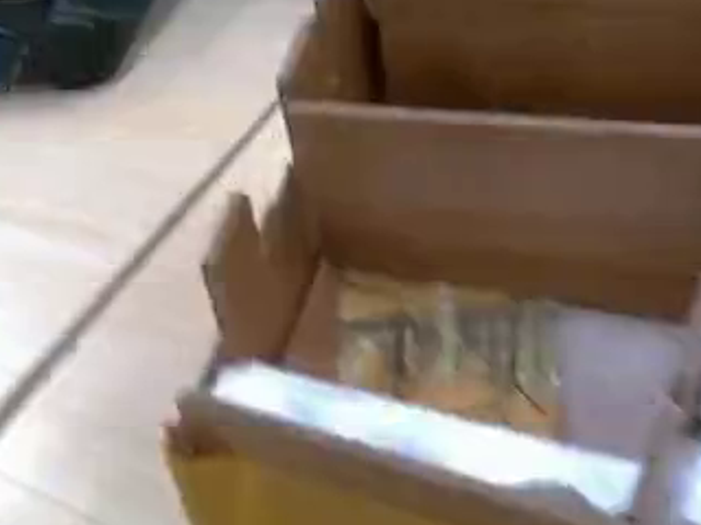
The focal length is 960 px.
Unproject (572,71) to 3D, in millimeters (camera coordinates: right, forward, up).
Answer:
(50, 250, 45)

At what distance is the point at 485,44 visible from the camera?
254 mm

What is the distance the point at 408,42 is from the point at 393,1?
1.2cm

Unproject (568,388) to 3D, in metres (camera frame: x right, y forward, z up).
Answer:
(0.046, 0.222, -0.028)

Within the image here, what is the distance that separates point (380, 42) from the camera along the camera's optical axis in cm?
26.6

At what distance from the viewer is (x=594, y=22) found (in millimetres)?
242

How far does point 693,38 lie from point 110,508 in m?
0.189

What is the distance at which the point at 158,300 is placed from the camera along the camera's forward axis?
338 millimetres

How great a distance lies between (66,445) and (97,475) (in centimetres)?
1.9

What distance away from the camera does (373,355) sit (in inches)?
9.35

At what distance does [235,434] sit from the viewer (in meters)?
0.197

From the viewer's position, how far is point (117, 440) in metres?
0.287

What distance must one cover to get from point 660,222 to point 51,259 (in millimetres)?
233

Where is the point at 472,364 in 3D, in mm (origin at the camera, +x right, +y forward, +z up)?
(26, 230, -24)

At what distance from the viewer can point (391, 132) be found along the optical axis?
0.727ft

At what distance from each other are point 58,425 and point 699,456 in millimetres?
188

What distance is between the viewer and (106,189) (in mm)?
396

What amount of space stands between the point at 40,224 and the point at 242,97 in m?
0.110
